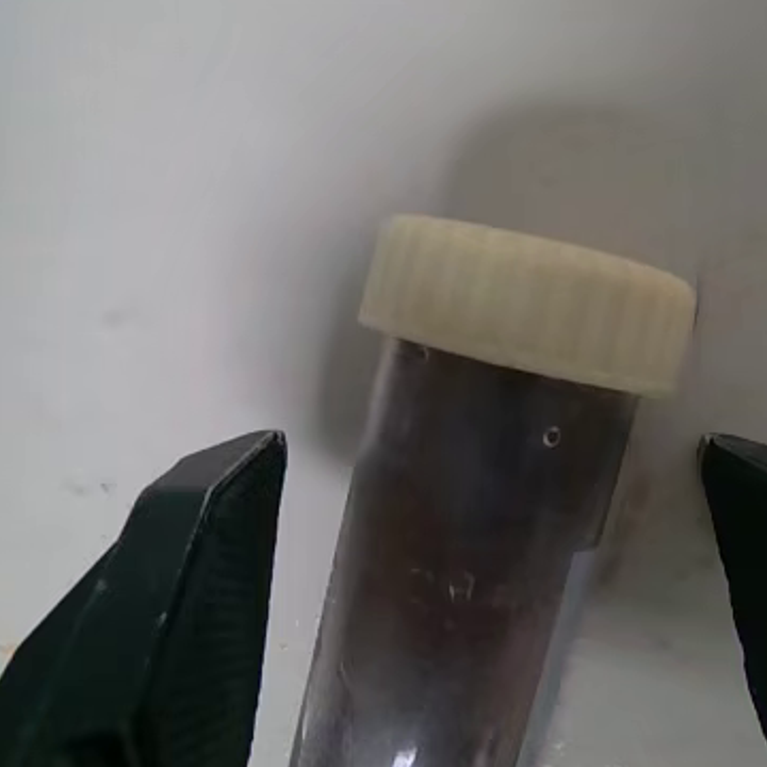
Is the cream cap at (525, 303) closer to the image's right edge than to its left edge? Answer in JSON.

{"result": "yes"}

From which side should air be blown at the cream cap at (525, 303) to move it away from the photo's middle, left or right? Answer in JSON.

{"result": "left"}

